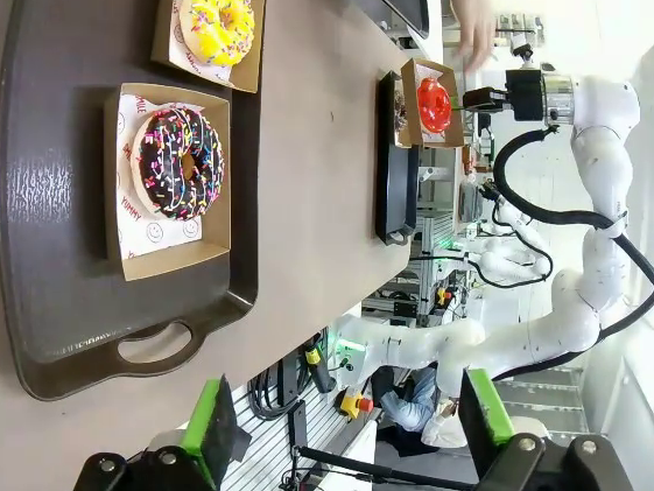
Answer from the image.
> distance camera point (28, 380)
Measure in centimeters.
About 22.7cm.
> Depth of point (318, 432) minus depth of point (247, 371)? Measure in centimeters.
About 57.7cm.
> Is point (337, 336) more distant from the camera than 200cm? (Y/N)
N.
